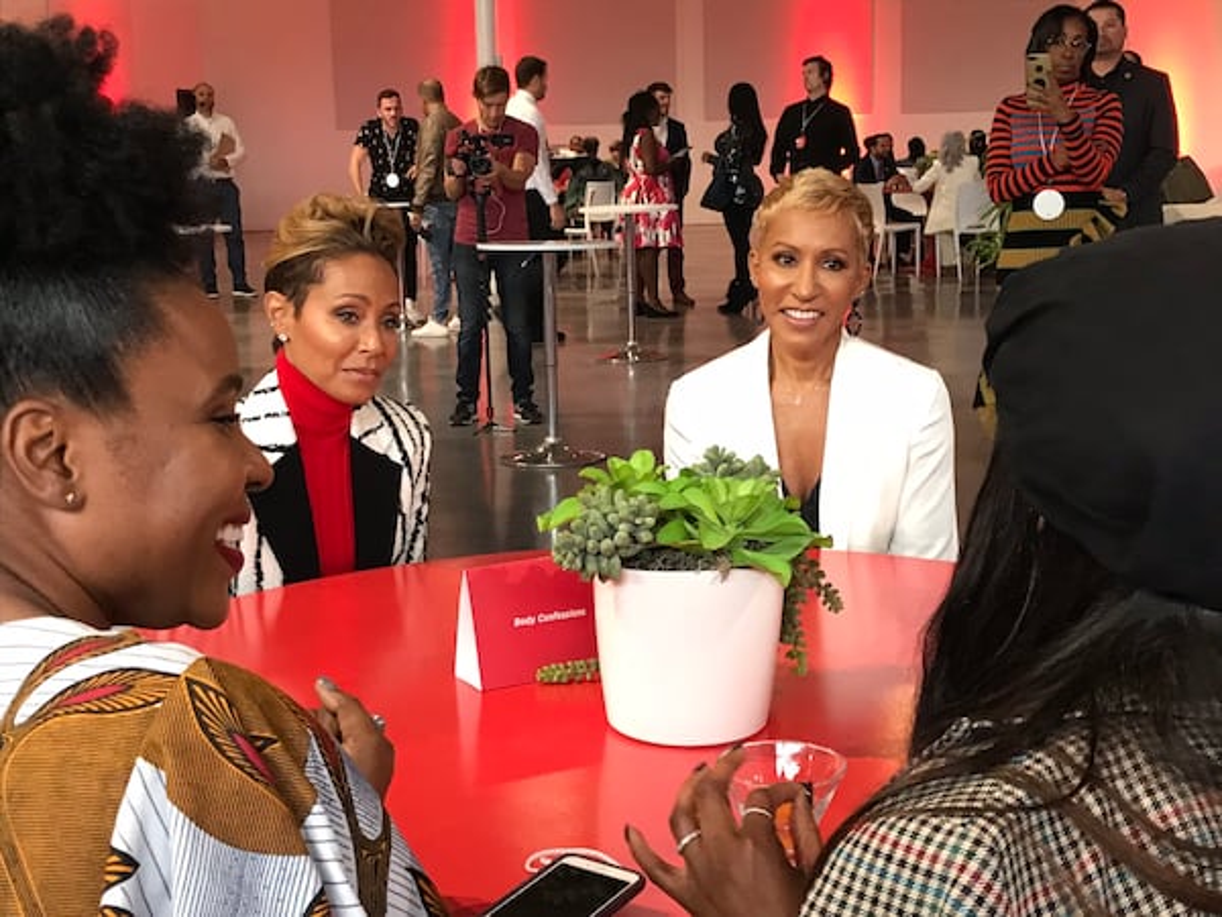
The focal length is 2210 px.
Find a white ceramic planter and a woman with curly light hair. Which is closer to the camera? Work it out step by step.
White ceramic planter: pixel (687, 653), depth ≈ 200.6 cm
Woman with curly light hair: pixel (332, 402), depth ≈ 283.1 cm
Comparison: 200.6 < 283.1
Closer: white ceramic planter
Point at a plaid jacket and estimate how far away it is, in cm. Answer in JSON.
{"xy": [1031, 836], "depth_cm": 149.9}
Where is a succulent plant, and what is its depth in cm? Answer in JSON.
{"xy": [693, 528], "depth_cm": 199.5}
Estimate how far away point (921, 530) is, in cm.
291.2
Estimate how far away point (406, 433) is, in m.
2.908
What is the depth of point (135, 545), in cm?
160.5
